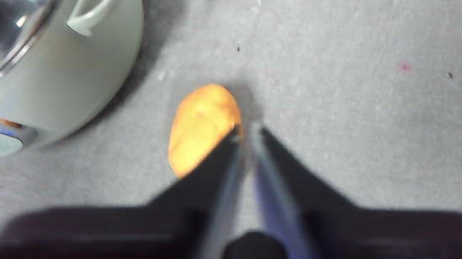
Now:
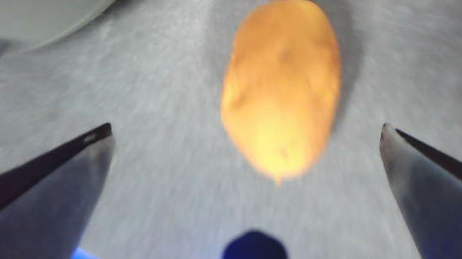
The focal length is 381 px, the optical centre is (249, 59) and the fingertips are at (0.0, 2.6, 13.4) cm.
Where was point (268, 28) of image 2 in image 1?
[194, 101]
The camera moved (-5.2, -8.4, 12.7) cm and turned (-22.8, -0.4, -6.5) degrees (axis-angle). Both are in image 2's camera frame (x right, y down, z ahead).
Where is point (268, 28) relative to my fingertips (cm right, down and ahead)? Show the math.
Same point in image 1: (194, 101)
Lens distortion: small
Without the rotation = (194, 101) rotated by (22.8, 0.4, 6.5) degrees = (199, -60)
Shift in y = -60 - 28 = -88 px
Pixels from centre = -60 - 59 = -119 px
Depth = (focal length * move down - pixels from centre * move ahead) / shift = (381 * (-8.4) - (-119) * 12.7) / (-88) = (-3200.4 - (-1511.3)) / (-88) = -1689.1 / (-88) = 19.2 cm
Right of the camera = (x - centre x) * depth / focal length = (268 - 249) * 19.2 / 381 = 1.0 cm
Down from the camera = (y - centre y) * depth / focal length = (28 - 59) * 19.2 / 381 = -1.6 cm
From the fingertips = (right, down, depth) - fingertips = (1.0, -1.6, 19.2) - (0.0, 2.6, 13.4) = (1.0, -4.2, 5.8) cm
If I closed now, would that point be between the fingertips? no
